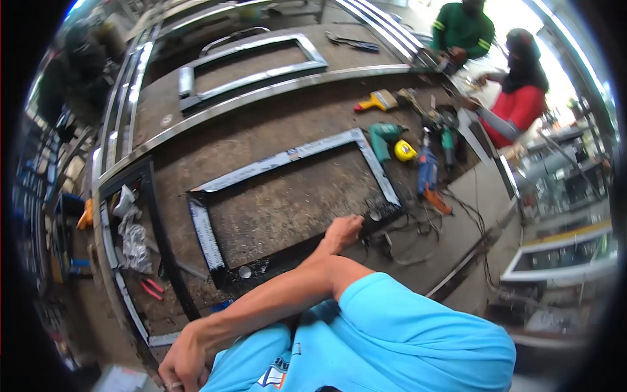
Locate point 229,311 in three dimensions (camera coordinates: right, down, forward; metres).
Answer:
(-0.117, 0.155, 0.208)

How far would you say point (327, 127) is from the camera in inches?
28.86

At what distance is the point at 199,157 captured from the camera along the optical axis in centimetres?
63.4

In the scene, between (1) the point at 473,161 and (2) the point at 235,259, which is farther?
(1) the point at 473,161

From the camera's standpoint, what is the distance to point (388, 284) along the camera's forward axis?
0.739 feet

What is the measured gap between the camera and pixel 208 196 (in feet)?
1.933

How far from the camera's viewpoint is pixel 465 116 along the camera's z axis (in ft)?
2.962

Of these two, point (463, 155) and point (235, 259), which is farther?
point (463, 155)

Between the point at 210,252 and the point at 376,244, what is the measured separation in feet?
3.916

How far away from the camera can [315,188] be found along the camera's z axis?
26.08 inches

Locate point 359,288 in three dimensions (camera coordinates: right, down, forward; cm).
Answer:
(5.2, 12.7, 24.0)

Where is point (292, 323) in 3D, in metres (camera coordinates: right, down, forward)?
(-0.046, 0.216, 0.277)

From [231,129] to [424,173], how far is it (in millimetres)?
750

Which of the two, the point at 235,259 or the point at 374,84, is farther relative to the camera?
the point at 374,84

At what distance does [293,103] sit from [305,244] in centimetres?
52.9

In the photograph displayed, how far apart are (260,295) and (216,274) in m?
0.395

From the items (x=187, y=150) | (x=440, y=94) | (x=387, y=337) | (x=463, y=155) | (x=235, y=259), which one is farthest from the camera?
(x=440, y=94)

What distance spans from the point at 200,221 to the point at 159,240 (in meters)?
0.188

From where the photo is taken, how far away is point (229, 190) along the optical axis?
615 mm

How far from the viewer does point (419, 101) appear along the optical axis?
0.879 m

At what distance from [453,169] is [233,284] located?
0.976m

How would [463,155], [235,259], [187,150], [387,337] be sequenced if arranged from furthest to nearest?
[463,155], [187,150], [235,259], [387,337]

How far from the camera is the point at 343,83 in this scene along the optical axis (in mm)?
765
